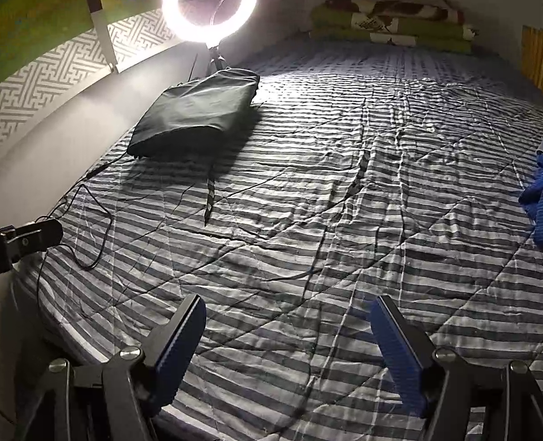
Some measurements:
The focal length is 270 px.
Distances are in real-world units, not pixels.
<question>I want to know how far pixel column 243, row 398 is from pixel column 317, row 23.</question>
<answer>about 160.9 cm</answer>
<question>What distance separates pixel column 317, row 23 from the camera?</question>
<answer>about 120.5 cm</answer>
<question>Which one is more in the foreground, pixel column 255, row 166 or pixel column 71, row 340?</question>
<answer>pixel column 71, row 340</answer>
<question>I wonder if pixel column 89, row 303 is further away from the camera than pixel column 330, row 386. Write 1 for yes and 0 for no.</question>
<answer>1</answer>
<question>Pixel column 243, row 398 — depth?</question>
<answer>about 20.7 cm</answer>
